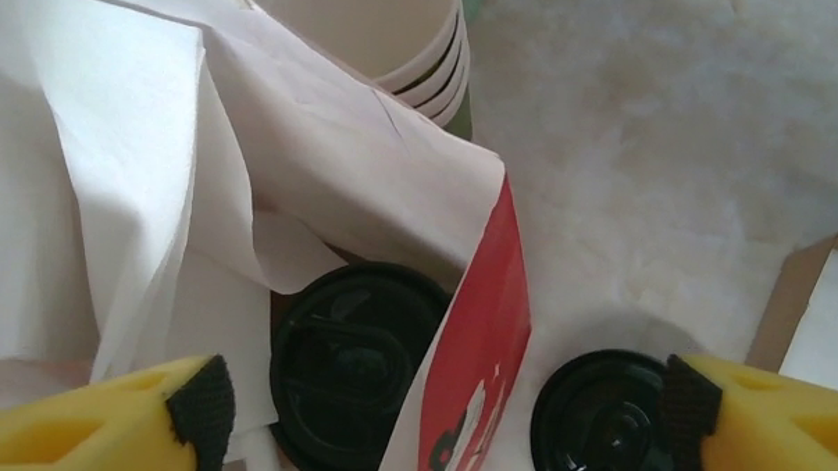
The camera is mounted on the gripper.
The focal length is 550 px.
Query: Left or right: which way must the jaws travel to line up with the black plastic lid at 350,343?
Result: Horizontally, the black plastic lid at 350,343 is offset from the gripper to the left.
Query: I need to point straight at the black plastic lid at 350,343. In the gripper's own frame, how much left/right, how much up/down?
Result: The in-plane displacement from the gripper axis to the black plastic lid at 350,343 amounts to 3.9 cm to the left and 8.7 cm down.
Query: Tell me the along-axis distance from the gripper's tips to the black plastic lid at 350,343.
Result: The remaining forward travel before the fingers are even with the black plastic lid at 350,343 is 10.4 cm.
